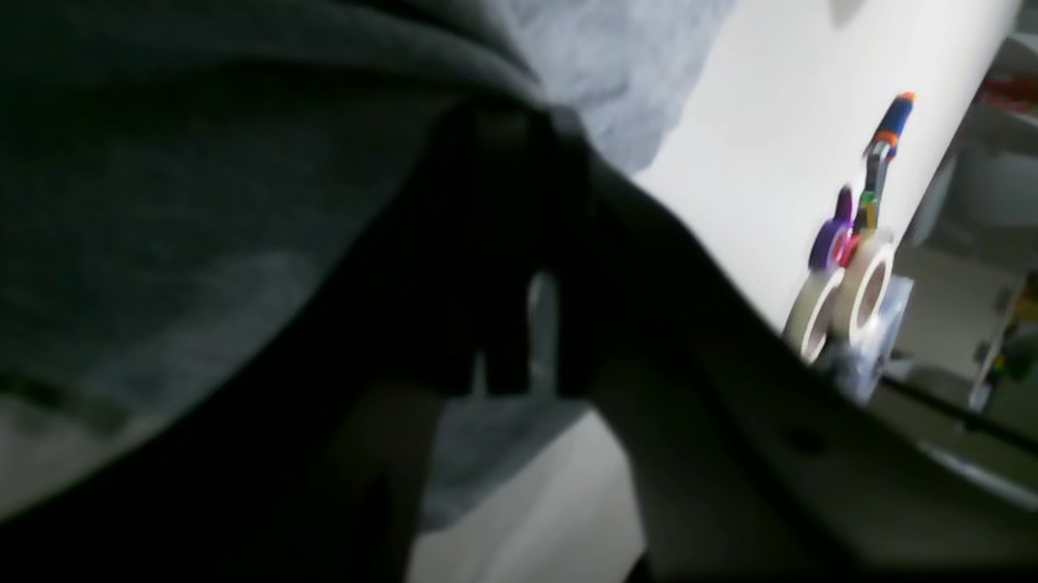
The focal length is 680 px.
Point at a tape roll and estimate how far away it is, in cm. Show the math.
Pixel: (869, 272)
Endpoints: (842, 339), (883, 233)
Apparent size = sqrt((883 - 842)^2 + (339 - 233)^2) = 114 px
Real size: about 12.5 cm
Depth = focal length * real size / apparent size = 680 * 12.5 / 114 = 74.6 cm
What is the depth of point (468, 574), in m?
0.32
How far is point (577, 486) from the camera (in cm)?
39.0
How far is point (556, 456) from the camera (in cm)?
35.1
